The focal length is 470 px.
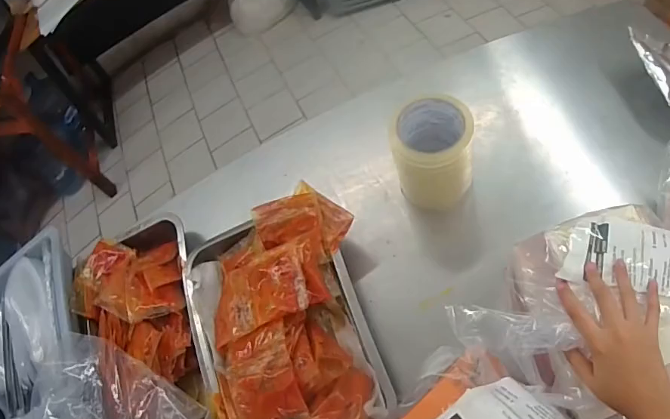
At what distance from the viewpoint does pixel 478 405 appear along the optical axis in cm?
33.9

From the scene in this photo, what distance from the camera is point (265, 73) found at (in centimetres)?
201.8

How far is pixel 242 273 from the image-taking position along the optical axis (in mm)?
579

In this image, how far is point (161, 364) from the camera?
558mm

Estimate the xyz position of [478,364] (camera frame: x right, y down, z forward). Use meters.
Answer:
(0.134, 0.149, 0.413)

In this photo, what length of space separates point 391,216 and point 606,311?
32.1cm

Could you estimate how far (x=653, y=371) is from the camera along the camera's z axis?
0.306m

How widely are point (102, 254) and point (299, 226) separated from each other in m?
0.344

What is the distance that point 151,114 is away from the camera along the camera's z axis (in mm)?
2088

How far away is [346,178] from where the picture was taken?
0.674 m

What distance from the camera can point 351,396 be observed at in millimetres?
488

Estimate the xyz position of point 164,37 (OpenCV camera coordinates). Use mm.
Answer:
(-966, -901, 2260)

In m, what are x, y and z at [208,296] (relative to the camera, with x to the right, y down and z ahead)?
(-0.175, 0.110, 0.607)

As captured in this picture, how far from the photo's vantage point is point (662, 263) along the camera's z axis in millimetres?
385
